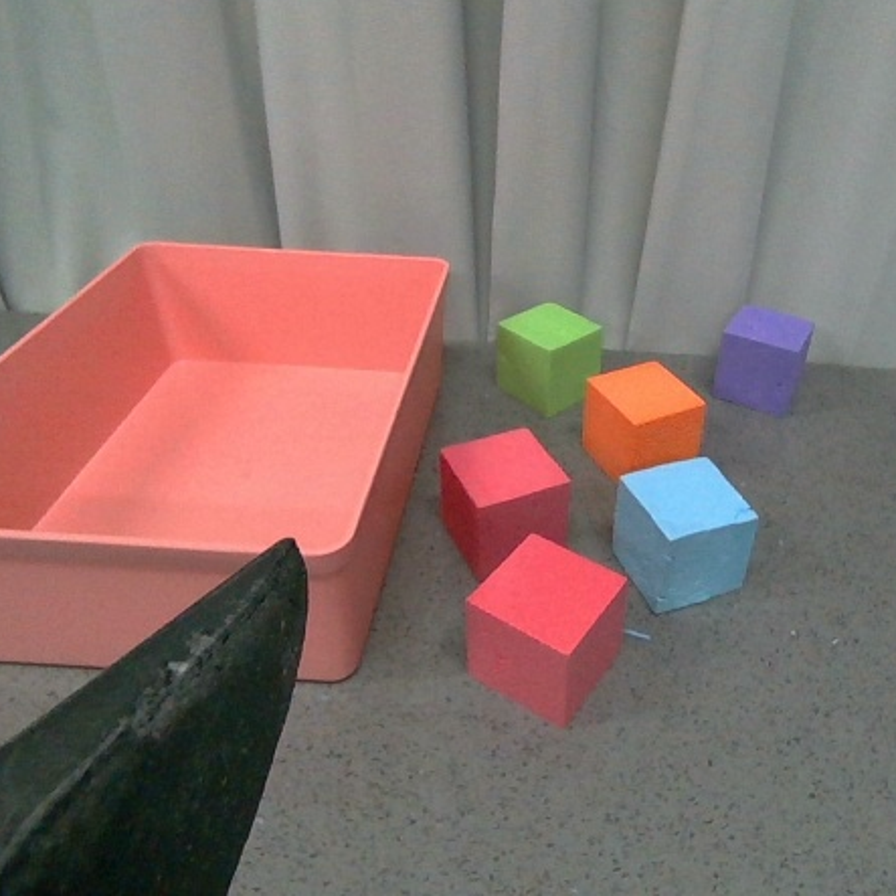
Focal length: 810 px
Give the fingertip-relative position of the block seen at (545, 617), gripper frame. (Unit: centimetres) A rough figure will do. Digits only. Use signs: + is left and up and forward. -> [2, -21, 21]
